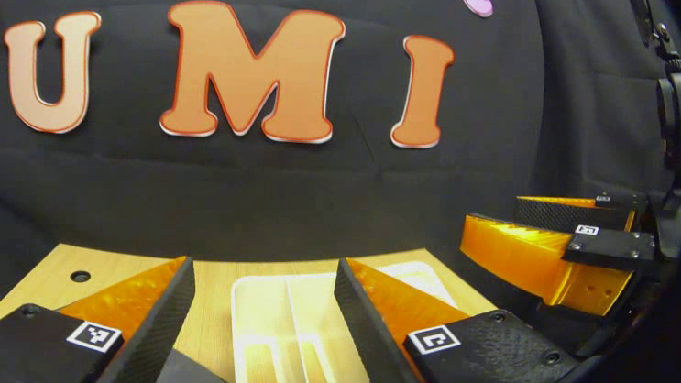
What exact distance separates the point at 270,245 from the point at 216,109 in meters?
0.356

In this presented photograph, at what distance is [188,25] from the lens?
1.216 ft

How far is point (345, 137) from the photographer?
1.915ft

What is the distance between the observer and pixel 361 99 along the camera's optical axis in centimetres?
55.7

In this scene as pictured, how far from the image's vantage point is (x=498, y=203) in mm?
805

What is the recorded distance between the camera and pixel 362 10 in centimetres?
47.6

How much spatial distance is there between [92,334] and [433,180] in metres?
0.713

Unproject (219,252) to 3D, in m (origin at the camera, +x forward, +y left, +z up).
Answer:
(0.608, 0.261, -0.164)

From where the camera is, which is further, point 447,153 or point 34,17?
point 447,153

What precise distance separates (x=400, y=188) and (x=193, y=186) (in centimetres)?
46.0

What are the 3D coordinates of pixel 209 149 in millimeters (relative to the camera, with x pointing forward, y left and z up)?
(500, 242, 85)

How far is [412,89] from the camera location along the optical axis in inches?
22.44

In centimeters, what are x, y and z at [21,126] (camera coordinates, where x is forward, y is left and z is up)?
(32.3, 65.5, 12.4)

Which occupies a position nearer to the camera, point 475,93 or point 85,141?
point 85,141

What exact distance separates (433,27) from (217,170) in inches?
22.52

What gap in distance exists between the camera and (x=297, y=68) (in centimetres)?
47.9

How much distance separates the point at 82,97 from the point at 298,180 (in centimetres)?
47.6

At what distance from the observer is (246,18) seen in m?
0.406

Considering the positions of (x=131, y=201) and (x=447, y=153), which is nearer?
(x=131, y=201)

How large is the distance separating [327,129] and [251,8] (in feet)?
0.973

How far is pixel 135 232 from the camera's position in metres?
0.525
